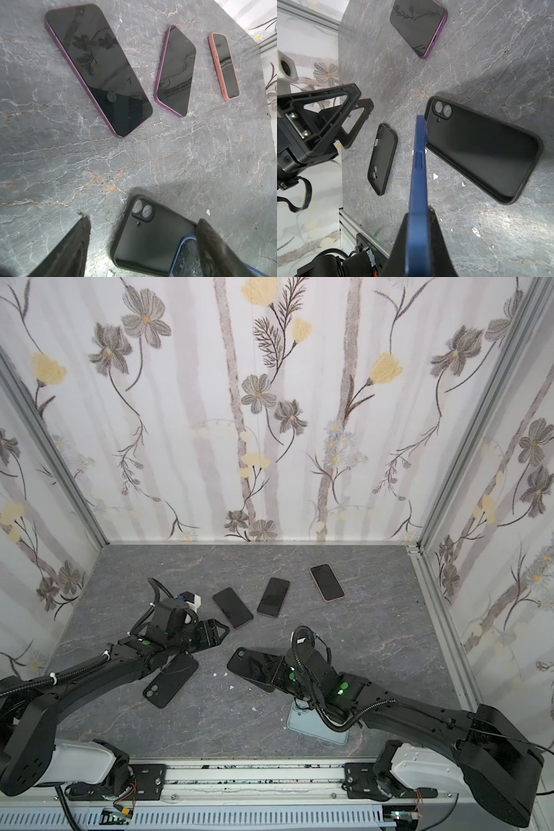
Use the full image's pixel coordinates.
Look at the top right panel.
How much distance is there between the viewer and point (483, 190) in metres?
0.18

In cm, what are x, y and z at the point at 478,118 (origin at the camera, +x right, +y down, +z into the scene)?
(7.5, -2.3, 18.4)

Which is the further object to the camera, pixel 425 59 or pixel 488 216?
pixel 425 59

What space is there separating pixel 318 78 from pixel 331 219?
532mm

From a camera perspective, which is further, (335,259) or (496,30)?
(335,259)

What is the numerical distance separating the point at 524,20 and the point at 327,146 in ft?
0.76

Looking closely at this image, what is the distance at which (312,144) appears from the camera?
16.5 cm

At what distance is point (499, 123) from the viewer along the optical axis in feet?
0.55

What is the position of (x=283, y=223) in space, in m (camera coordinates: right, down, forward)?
(-0.443, 0.267, 0.549)

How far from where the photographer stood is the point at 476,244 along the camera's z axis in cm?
19.2

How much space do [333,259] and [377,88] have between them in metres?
0.37

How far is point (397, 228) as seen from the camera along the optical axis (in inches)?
12.88

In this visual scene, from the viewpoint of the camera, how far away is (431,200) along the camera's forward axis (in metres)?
0.25

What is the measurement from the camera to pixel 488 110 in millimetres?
176

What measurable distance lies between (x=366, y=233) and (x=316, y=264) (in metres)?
0.13

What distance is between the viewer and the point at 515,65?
0.502 ft

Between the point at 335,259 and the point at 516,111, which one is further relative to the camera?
the point at 335,259
